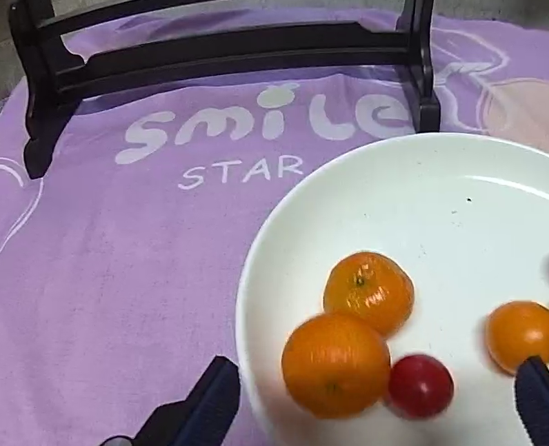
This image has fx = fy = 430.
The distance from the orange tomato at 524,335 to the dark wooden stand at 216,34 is 32.3 cm.
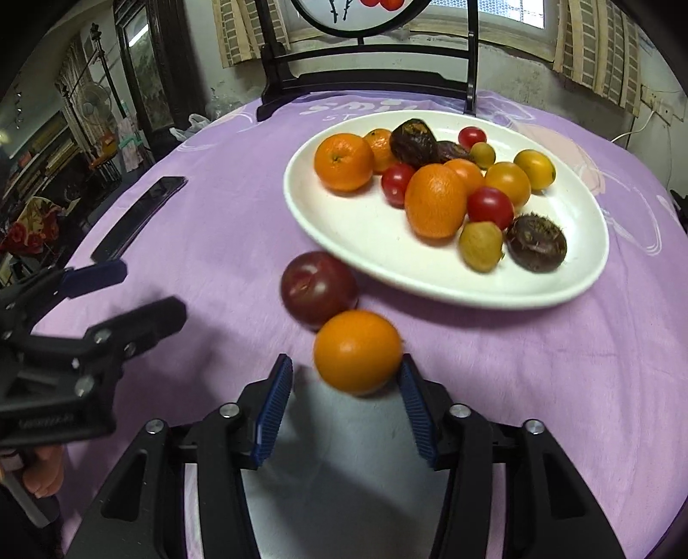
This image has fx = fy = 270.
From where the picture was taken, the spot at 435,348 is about 12.8 cm away.
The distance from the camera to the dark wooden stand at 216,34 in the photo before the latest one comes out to 34.0 cm.
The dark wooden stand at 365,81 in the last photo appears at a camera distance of 32.9 cm.
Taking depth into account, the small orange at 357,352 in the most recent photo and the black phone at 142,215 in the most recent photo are 31.4 cm apart.
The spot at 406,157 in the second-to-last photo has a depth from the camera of 26.1 cm.
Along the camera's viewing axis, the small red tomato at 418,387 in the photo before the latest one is 15.9 cm out.
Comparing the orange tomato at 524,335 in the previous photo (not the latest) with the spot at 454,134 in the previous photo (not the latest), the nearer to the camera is the orange tomato at 524,335 in the previous photo (not the latest).
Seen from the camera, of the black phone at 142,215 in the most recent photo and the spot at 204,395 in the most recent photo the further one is the black phone at 142,215 in the most recent photo.
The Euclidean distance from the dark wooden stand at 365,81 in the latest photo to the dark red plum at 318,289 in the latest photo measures 40.4 cm.
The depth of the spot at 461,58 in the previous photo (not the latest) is 37.6 cm.
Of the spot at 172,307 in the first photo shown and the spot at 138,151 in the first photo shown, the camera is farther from the spot at 138,151 in the first photo shown.
